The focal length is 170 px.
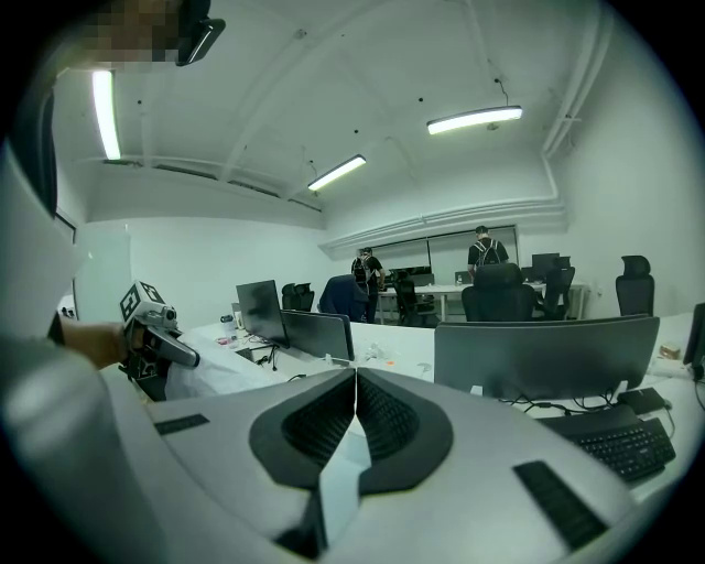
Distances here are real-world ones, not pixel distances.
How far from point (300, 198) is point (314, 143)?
1.824 metres

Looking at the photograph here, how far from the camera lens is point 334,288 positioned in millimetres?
1724

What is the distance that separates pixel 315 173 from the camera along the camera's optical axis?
9.714ft

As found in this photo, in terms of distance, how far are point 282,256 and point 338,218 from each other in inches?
71.64

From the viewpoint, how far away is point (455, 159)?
2.520 metres

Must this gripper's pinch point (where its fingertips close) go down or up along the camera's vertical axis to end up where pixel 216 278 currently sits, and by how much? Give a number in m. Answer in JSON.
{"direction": "up", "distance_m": 0.207}

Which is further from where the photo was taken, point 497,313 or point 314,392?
point 497,313

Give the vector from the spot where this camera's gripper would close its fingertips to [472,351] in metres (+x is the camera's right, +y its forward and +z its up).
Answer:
(0.350, 0.312, -0.140)

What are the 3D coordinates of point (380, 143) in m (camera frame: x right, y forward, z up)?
(0.400, 2.243, 2.368)

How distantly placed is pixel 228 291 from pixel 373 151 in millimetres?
3692

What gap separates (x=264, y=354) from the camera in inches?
37.54

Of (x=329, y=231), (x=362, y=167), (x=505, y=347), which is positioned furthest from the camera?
(x=329, y=231)

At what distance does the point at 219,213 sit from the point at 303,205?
6.916 feet

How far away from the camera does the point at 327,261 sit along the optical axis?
4.515 m

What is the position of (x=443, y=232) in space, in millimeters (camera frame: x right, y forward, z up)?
(1855, 3230, 1150)

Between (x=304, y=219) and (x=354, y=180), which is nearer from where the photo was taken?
(x=354, y=180)

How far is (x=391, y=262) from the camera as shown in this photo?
4061 millimetres

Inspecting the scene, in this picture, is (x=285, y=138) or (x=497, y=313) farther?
(x=285, y=138)

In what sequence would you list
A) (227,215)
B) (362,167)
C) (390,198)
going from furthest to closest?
(390,198) → (362,167) → (227,215)

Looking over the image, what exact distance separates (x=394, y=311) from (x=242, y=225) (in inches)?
152.97

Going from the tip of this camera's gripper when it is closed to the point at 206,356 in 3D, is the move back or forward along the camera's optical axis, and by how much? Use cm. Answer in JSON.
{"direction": "forward", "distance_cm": 8.4}

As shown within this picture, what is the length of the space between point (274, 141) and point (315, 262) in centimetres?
279.5

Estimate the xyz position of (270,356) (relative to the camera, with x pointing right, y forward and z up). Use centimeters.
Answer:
(-52.7, 91.3, -42.6)

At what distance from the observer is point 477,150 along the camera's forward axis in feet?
7.340

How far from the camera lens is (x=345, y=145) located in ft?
7.932

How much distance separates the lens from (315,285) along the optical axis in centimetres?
412.7

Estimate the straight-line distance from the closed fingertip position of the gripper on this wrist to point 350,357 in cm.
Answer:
70.2
